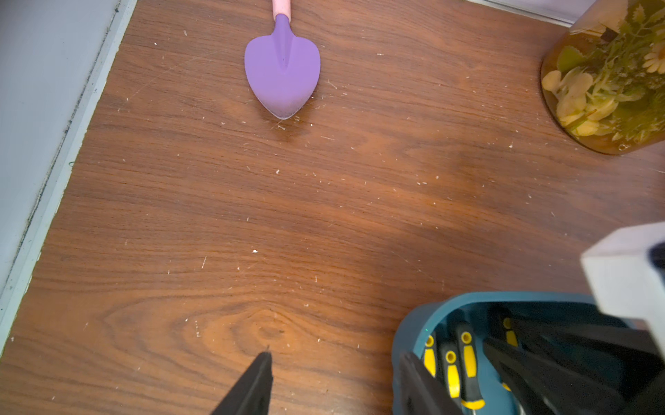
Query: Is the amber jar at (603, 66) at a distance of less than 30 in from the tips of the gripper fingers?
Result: Yes.
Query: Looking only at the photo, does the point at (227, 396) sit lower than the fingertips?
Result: Yes.
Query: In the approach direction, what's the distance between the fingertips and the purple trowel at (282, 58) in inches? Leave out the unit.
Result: 8
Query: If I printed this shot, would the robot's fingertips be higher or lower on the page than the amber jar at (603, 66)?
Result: Lower.
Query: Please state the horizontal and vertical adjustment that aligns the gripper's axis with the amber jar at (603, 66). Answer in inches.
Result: right by 10, up by 4
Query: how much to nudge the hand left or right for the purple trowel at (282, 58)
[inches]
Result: left by 2
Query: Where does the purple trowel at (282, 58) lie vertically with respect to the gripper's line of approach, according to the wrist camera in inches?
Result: up by 5
